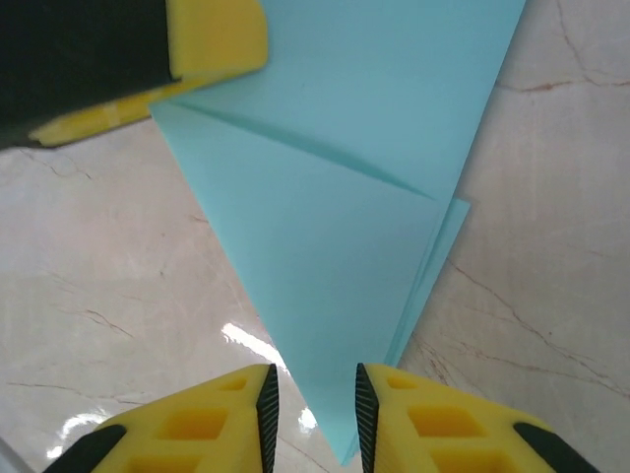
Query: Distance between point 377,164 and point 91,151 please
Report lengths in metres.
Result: 0.151m
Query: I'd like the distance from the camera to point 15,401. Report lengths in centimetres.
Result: 20.9cm
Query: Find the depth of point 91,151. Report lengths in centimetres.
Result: 19.4cm
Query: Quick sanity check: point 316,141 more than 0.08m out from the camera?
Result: yes
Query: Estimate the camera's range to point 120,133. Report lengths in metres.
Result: 0.186m
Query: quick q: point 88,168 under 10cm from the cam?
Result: no
